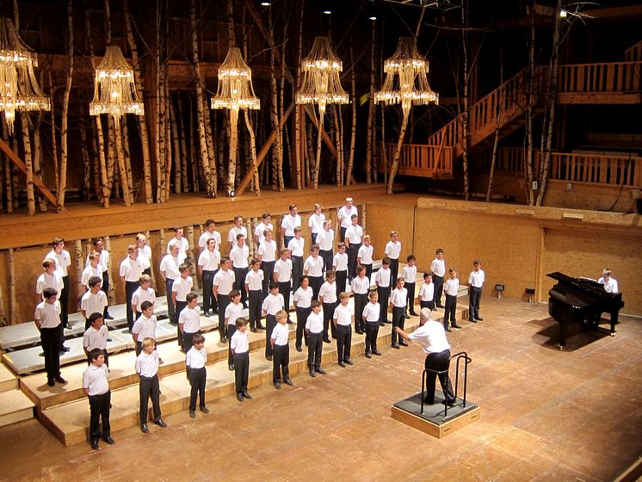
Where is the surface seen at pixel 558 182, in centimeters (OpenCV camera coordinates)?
(514, -127, 1491)

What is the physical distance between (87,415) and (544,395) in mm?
6210

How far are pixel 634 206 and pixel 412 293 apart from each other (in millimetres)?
4904

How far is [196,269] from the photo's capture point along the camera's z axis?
13.8 m

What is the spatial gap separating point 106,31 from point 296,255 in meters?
5.35

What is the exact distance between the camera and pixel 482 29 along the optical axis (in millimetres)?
15812

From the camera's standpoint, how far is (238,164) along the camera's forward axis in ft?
54.3

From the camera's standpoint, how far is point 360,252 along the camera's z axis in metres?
12.7

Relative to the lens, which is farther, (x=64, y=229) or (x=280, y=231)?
(x=280, y=231)

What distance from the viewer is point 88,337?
28.6 feet

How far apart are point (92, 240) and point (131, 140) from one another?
3.46 m

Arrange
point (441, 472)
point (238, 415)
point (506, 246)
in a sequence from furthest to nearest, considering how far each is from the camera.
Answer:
point (506, 246) > point (238, 415) > point (441, 472)

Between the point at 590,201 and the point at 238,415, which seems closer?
the point at 238,415

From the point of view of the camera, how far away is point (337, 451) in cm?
813

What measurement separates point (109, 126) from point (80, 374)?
5.22 meters

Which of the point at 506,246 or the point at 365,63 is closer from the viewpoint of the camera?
the point at 506,246

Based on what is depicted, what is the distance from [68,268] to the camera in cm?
1208

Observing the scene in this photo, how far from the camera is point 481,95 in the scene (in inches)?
723

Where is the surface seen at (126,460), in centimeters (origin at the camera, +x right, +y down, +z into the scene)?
(-224, 253, 795)

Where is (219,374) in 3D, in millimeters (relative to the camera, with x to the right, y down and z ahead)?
(-1459, 1931, 9969)

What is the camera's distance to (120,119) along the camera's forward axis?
13.3m

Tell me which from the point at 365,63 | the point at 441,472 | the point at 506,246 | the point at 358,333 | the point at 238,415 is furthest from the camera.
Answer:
the point at 365,63

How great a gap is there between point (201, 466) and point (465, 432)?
3254 mm
